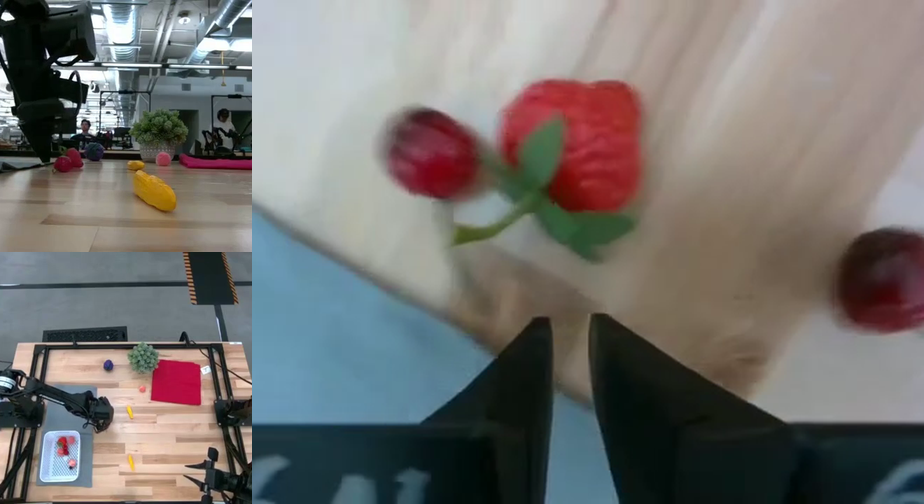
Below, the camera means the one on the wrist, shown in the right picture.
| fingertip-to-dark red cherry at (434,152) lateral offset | left 31 millimeters |
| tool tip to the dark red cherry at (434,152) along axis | 11 millimeters |
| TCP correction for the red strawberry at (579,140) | right 1 millimeter and up 46 millimeters |
